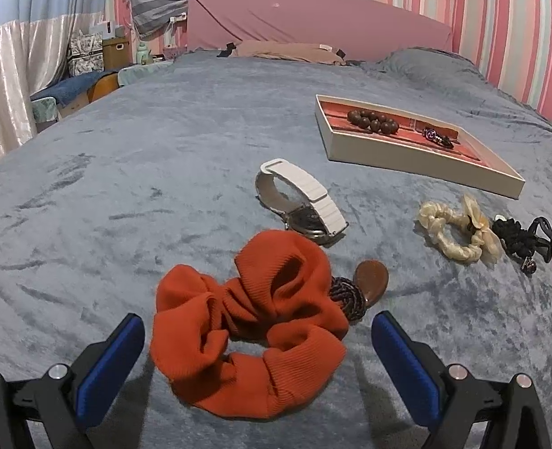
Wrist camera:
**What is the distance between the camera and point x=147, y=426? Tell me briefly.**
The distance from the camera to point x=147, y=426 is 0.090 m.

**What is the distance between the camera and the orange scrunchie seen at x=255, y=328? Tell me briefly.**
The distance from the camera to the orange scrunchie seen at x=255, y=328 is 0.126 m.

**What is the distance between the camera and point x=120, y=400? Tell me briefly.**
The distance from the camera to point x=120, y=400 is 0.097 m.

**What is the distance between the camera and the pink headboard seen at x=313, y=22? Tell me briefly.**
The distance from the camera to the pink headboard seen at x=313, y=22 is 1.530 m.

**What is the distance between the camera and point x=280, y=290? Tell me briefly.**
The distance from the camera to point x=280, y=290 is 0.116 m.

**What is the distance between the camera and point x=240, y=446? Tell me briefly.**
The distance from the camera to point x=240, y=446 is 0.090 m.

